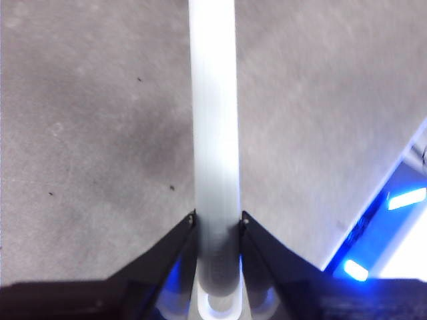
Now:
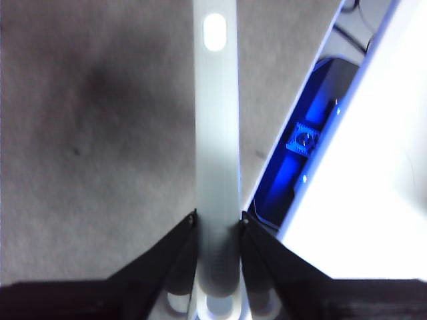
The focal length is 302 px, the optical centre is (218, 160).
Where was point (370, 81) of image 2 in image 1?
out of view
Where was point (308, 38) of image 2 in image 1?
[400, 130]
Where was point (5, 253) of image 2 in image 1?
[81, 267]
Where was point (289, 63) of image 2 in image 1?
[380, 148]
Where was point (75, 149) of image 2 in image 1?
[172, 184]
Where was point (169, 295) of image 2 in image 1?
on the gripper
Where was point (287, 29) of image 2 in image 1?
[381, 119]
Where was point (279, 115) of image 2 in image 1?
[365, 192]
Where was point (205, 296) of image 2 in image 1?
moved
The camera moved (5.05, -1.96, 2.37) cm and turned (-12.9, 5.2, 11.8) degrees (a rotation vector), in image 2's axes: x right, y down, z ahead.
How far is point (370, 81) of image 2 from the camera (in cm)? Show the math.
Same point in image 1: out of view, so can't triangulate
Depth ≈ 25.5 cm
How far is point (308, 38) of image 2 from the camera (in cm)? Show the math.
Same point in image 1: (400, 130)
Lens distortion: small
Without the rotation = (400, 130) rotated by (12.9, -5.2, -11.8) degrees = (357, 27)
Parallax in x = 357 - 308 = 49 px
Pixels from centre = 357 - 218 = 139 px
Depth = (focal length × move right - pixels from centre × move ahead) / parallax = (302 × 5.05 - 139 × 2.37) / 49 = (1525.1 - 329.43) / 49 = 1195.67 / 49 = 24.4 cm
